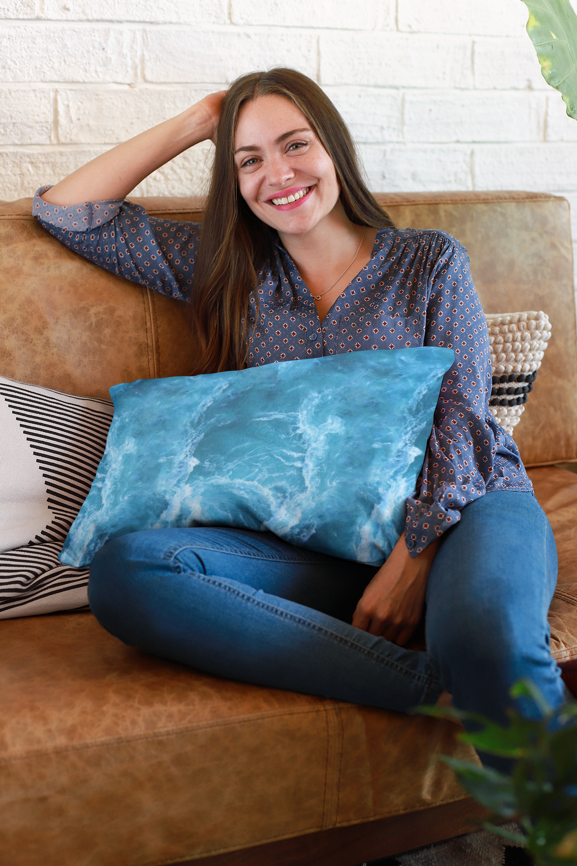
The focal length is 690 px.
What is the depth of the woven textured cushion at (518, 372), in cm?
128.0
